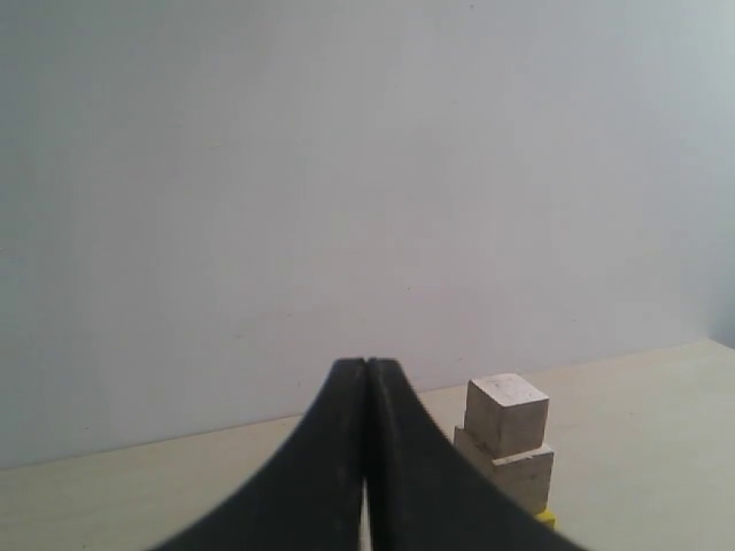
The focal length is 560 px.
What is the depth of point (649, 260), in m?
0.94
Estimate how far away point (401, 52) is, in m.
0.68
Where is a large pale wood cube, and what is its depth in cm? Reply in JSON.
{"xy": [507, 412], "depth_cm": 37.6}
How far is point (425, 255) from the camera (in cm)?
77.4
